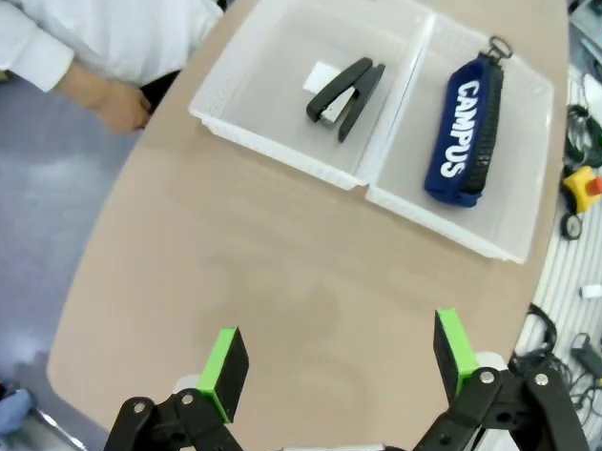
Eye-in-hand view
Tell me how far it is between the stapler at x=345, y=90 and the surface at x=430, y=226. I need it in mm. around 208 millimeters
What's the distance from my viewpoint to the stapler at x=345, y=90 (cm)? around 42.4 centimeters
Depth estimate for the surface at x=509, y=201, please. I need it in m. around 0.419 meters
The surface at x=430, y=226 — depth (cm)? around 42.5 centimeters
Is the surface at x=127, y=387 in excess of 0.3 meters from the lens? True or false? true
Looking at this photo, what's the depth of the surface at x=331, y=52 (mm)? around 456 millimeters
